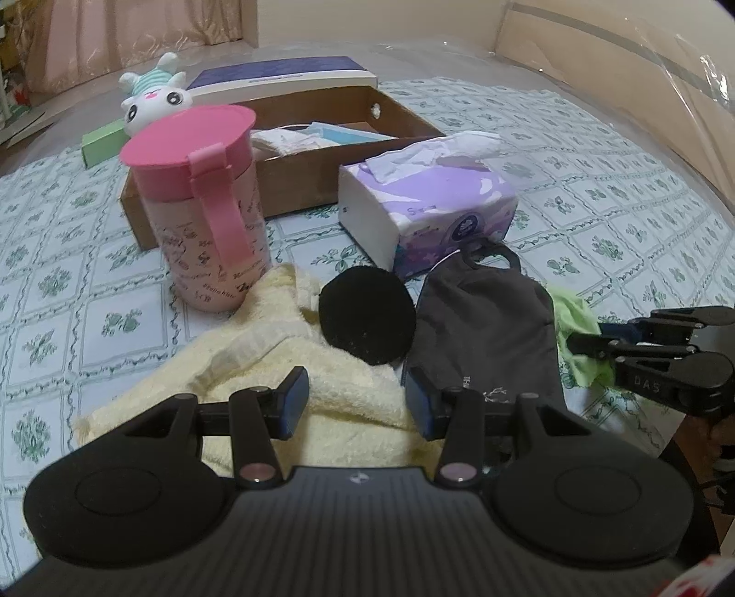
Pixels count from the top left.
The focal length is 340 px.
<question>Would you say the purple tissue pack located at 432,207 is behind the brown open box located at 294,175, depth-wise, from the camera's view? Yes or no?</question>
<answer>No</answer>
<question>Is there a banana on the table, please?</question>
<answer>No, there isn't.</answer>
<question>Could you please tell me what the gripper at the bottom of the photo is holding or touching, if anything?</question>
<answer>The gripper's jaws are open and don't appear to be holding anything, though they are right over a cream-coloured cloth.</answer>
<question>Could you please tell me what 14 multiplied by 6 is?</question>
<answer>It is 84.</answer>
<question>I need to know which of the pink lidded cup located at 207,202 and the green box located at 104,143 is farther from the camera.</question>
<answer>The green box</answer>
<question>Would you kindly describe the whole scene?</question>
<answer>A robot's dark gripper reaches over a table covered with a patterned cloth, where a pink lidded container, a purple and white tissue box, an open brown box and several fabric items are laid out. A round black object sits near the middle, and a small white toy animal is towards the back. Another gripper reaches in from the right, near a light green cloth.</answer>
